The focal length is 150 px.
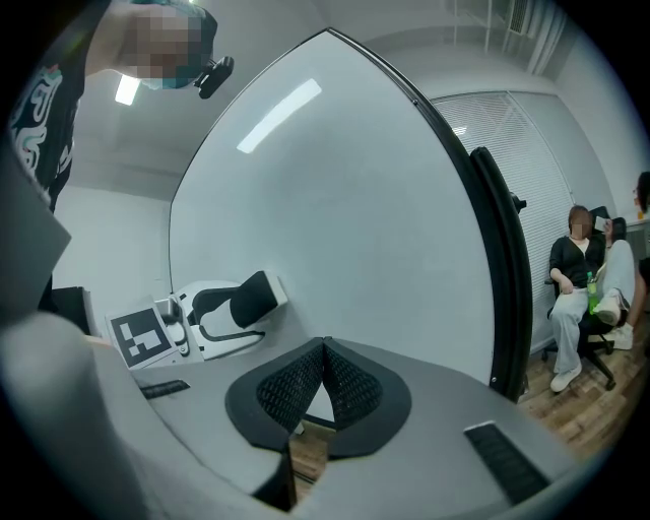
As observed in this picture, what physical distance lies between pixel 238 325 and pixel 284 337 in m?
0.073

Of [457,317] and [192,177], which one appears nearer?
[457,317]

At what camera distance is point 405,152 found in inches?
5.04

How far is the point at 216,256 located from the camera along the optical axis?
0.997 ft

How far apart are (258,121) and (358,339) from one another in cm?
43.1

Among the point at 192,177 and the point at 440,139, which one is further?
the point at 192,177

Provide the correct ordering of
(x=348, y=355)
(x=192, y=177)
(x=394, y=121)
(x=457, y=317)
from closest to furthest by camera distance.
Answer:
(x=348, y=355)
(x=457, y=317)
(x=394, y=121)
(x=192, y=177)

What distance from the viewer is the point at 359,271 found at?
0.507ft

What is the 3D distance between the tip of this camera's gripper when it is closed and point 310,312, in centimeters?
7.9

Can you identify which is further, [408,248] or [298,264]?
[298,264]

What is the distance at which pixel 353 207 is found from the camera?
0.156m

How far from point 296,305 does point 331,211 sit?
0.411 feet

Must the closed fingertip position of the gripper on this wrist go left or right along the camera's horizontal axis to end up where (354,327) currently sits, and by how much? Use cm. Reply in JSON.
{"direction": "right", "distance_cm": 3.9}

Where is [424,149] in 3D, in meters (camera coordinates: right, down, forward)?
(0.099, -0.109, 0.119)

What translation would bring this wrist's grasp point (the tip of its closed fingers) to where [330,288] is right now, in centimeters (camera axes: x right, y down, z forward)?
(1.3, -1.8, 6.3)

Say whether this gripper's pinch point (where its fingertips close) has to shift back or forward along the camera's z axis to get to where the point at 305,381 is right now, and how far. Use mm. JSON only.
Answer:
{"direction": "back", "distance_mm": 28}

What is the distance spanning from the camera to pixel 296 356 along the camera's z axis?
0.253 feet

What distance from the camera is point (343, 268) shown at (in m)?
0.162

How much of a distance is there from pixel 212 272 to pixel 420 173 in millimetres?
426

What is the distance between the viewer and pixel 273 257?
0.212 meters

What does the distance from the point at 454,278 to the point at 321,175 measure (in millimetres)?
181

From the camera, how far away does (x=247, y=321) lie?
0.628 feet

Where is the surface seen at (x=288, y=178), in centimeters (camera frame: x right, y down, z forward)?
(-5.1, -11.3, 19.9)

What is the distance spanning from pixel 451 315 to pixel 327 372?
4.66 inches

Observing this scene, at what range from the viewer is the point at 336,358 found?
0.276 feet

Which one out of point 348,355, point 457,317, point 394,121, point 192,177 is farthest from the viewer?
point 192,177

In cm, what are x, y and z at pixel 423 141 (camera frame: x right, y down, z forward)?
(10.0, -11.9, 11.8)
